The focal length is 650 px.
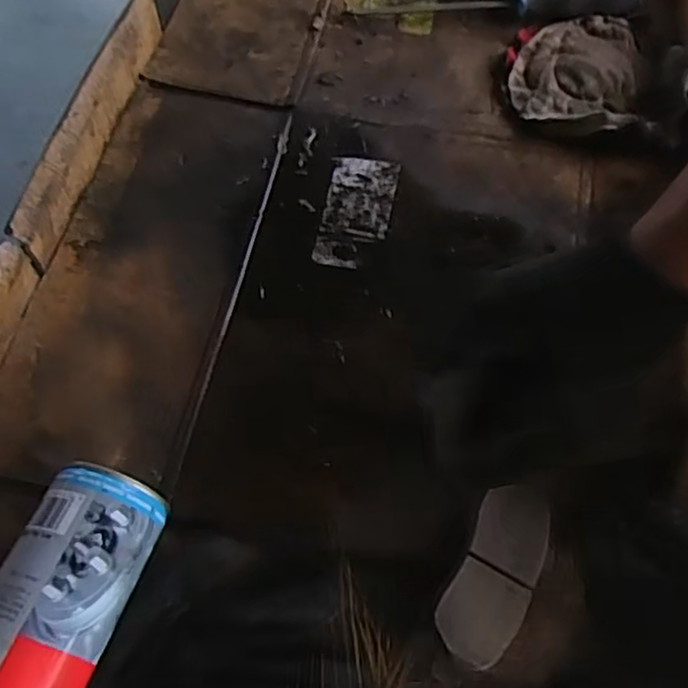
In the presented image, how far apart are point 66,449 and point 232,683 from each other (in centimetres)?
17.6

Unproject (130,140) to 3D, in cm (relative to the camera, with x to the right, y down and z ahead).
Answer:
(-16.8, -16.1, 52.5)

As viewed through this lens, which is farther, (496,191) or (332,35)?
(332,35)

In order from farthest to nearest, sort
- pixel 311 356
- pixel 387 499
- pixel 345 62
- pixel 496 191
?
pixel 345 62, pixel 496 191, pixel 311 356, pixel 387 499

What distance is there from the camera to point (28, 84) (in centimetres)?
181.7

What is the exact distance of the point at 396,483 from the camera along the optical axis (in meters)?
0.397

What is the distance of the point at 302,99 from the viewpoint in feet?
1.784

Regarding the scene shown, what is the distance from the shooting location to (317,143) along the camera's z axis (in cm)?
52.1

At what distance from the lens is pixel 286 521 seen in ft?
1.289

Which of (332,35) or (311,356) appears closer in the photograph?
(311,356)

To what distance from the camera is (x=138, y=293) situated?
462mm

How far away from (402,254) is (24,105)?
1.667 metres

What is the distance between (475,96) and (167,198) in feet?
0.866

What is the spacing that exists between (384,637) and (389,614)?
0.50 inches

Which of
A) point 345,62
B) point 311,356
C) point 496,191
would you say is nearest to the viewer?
point 311,356

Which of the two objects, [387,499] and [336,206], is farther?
[336,206]

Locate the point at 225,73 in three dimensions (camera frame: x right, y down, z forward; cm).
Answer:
(-9.9, -22.5, 55.1)

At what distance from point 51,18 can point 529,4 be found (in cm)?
179.9

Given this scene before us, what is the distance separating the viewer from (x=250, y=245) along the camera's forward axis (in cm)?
48.6

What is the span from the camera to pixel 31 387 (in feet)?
1.411

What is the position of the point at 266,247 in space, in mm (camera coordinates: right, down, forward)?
(-56, -71, 483)

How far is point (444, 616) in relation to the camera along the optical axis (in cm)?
34.3

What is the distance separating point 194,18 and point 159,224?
8.98 inches
